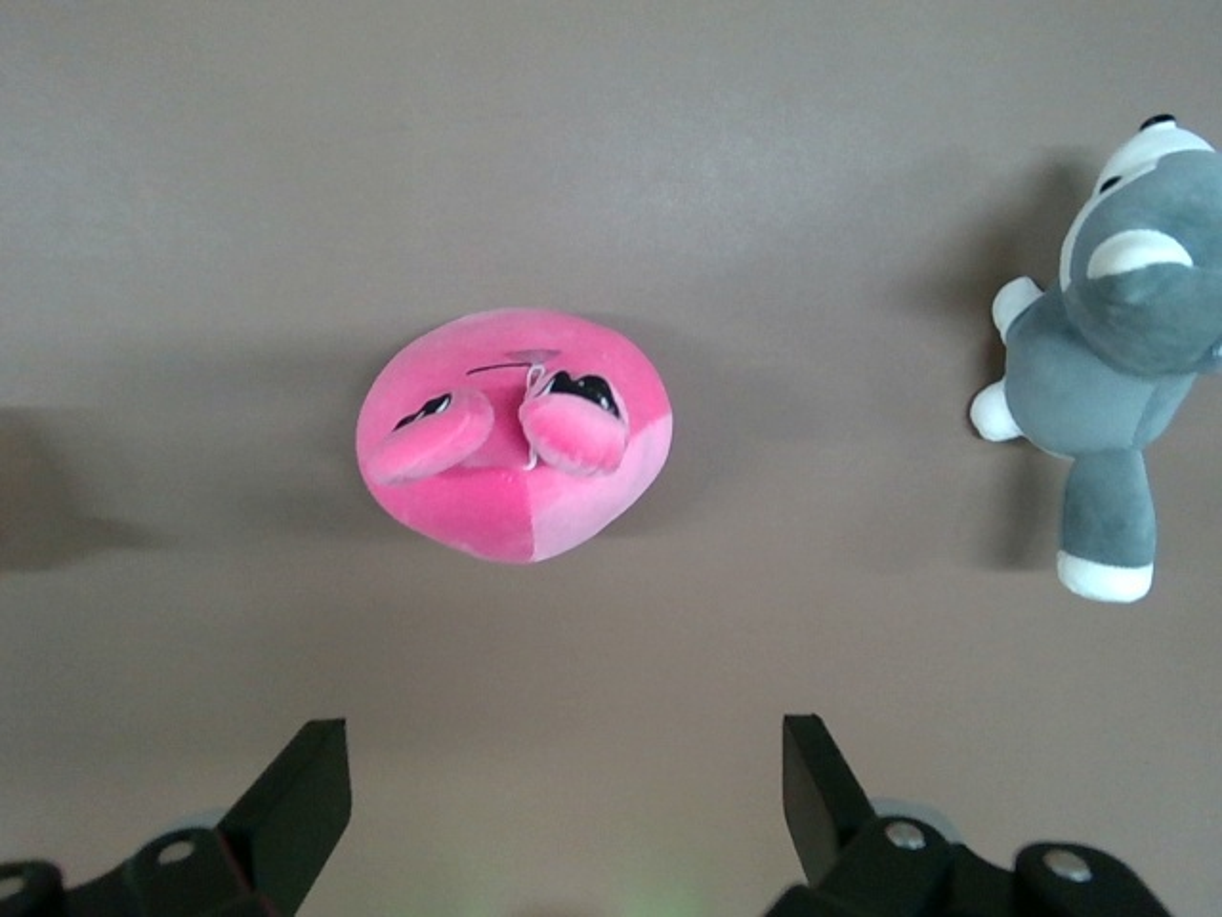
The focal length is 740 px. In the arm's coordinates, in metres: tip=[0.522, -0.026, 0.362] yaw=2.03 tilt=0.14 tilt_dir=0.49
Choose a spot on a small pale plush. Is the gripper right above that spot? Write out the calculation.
Small pale plush: at (1110, 344)
Where the gripper would land: (592, 417)
Error right in the picture ≈ 0.286 m
Error up in the picture ≈ 0.057 m
Picture right, in the arm's axes = (cos(yaw), sin(yaw)) = (cos(2.03), sin(2.03)) = (-0.443, 0.896)
Picture up, in the arm's axes = (-sin(yaw), cos(yaw)) = (-0.896, -0.443)
Move = error right · picture right + error up · picture up = 0.286 · (-0.443, 0.896) + 0.057 · (-0.896, -0.443) = (-0.178, 0.231) m
Goal = tip + move = (0.522, -0.026) + (-0.178, 0.231) = (0.344, 0.205) m
Length of the move = √((-0.178)² + 0.231²) = 0.292 m
Lined up (within 0.02 m)? 0.292 ≥ 0.02, so no
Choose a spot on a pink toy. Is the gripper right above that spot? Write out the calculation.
Pink toy: at (516, 428)
Where the gripper would land: (592, 417)
Error right in the picture ≈ -0.035 m
Error up in the picture ≈ 0.025 m
Picture right, in the arm's axes = (cos(yaw), sin(yaw)) = (cos(2.03), sin(2.03)) = (-0.443, 0.896)
Picture up, in the arm's axes = (-sin(yaw), cos(yaw)) = (-0.896, -0.443)
Move = error right · picture right + error up · picture up = -0.035 · (-0.443, 0.896) + 0.025 · (-0.896, -0.443) = (-0.007, -0.042) m
Goal = tip + move = (0.522, -0.026) + (-0.007, -0.042) = (0.515, -0.068) m
Length of the move = √((-0.007)² + (-0.042)²) = 0.043 m
Lined up (within 0.02 m)? 0.043 ≥ 0.02, so no
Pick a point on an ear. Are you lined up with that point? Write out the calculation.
Ear: at (430, 440)
Where the gripper would land: (592, 417)
Error right in the picture ≈ -0.065 m
Error up in the picture ≈ 0.030 m, ignoring height (the point only appears below the landing spot because of the viewpoint)
Picture right, in the arm's axes = (cos(yaw), sin(yaw)) = (cos(2.03), sin(2.03)) = (-0.443, 0.896)
Picture up, in the arm's axes = (-sin(yaw), cos(yaw)) = (-0.896, -0.443)
Move = error right · picture right + error up · picture up = -0.065 · (-0.443, 0.896) + 0.030 · (-0.896, -0.443) = (0.002, -0.072) m
Goal = tip + move = (0.522, -0.026) + (0.002, -0.072) = (0.524, -0.098) m
Length of the move = √(0.002² + (-0.072)²) = 0.072 m
Lined up (within 0.02 m)? 0.072 ≥ 0.02, so no
